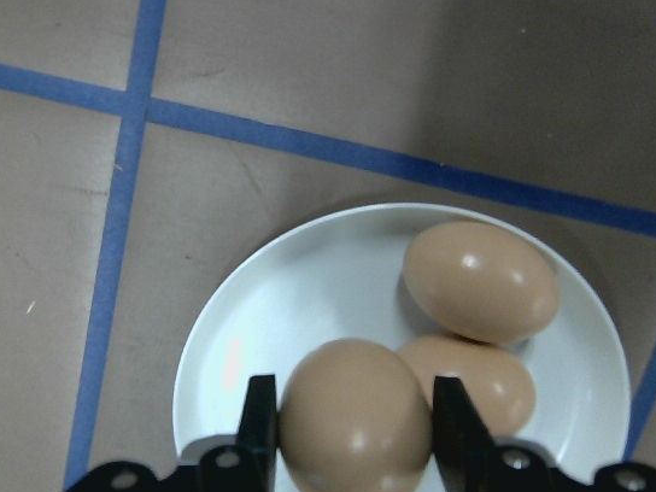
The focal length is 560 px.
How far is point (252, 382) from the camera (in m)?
0.146
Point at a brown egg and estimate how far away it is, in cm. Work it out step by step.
Location: (498, 385)
Edges: (403, 347), (533, 407)
Size in pixels = √((533 - 403)² + (407 - 347)²) = 143 px
Physical size ≈ 5.2 cm
Depth = focal length · physical size / size in pixels = 560 · 5.2 / 143 = 20.4 cm
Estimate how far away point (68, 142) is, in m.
0.225
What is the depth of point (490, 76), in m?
0.214
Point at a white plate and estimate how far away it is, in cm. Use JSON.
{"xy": [322, 283], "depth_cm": 22.9}
